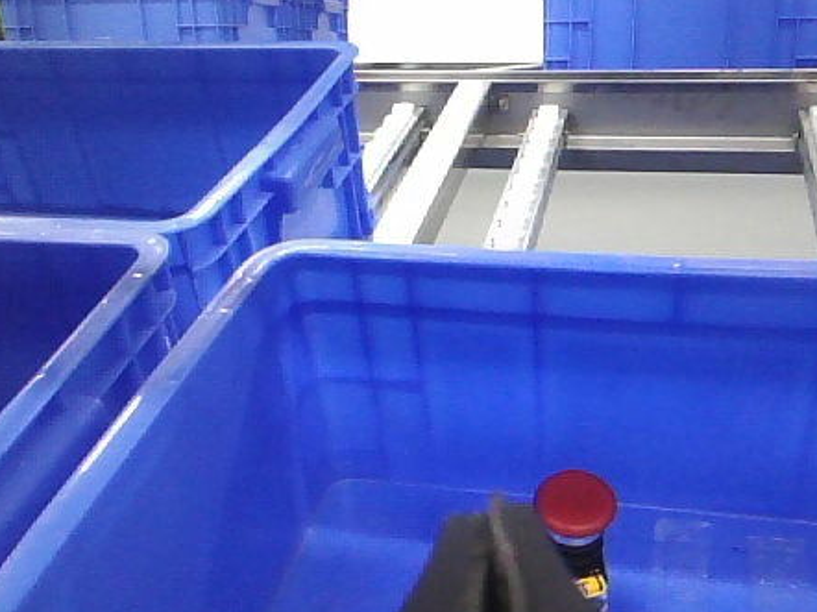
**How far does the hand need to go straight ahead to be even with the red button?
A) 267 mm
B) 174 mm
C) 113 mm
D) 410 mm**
A

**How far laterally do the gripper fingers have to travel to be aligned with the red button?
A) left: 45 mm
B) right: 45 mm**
B

